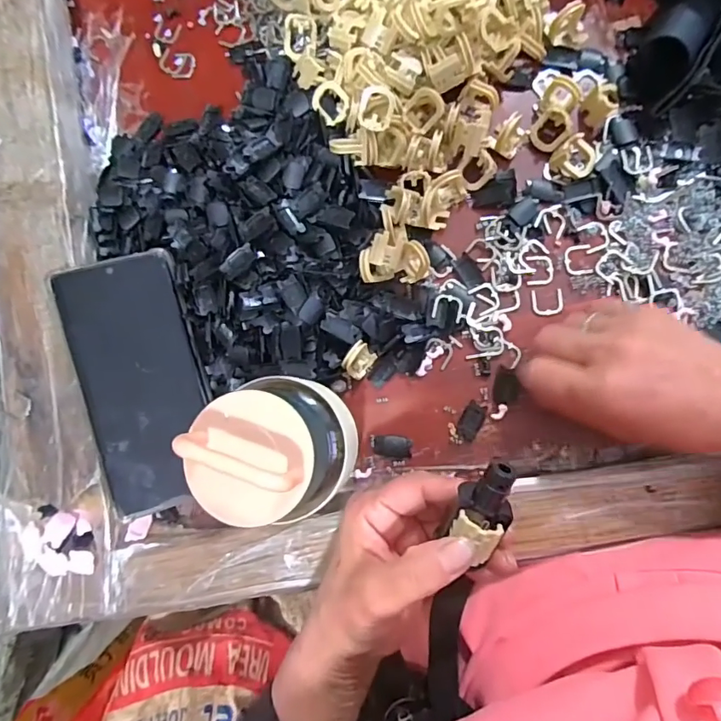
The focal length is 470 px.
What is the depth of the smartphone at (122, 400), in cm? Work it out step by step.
Edges: (104, 260), (173, 505)
Actual size across the view ≈ 16.5 cm
Size in the image = sqrt((173 - 104)^2 + (505 - 260)^2) = 255 px
Distance from the camera = focal length * actual size / size in the image = 470 * 16.5 / 255 = 30.4 cm
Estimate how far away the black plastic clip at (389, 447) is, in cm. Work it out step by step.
Edges: (370, 444), (412, 447)
Actual size across the view ≈ 2.7 cm
Size in the image = sqrt((412 - 370)^2 + (447 - 444)^2) = 42 px
Distance from the camera = focal length * actual size / size in the image = 470 * 2.7 / 42 = 30.2 cm
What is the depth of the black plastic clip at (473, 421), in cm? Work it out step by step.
Edges: (481, 404), (461, 440)
Actual size across the view ≈ 2.6 cm
Size in the image = sqrt((481 - 461)^2 + (440 - 404)^2) = 41 px
Distance from the camera = focal length * actual size / size in the image = 470 * 2.6 / 41 = 29.8 cm
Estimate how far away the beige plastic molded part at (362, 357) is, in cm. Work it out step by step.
Edges: (369, 349), (347, 374)
Actual size across the view ≈ 2.2 cm
Size in the image = sqrt((369 - 347)^2 + (374 - 349)^2) = 33 px
Distance from the camera = focal length * actual size / size in the image = 470 * 2.2 / 33 = 31.3 cm
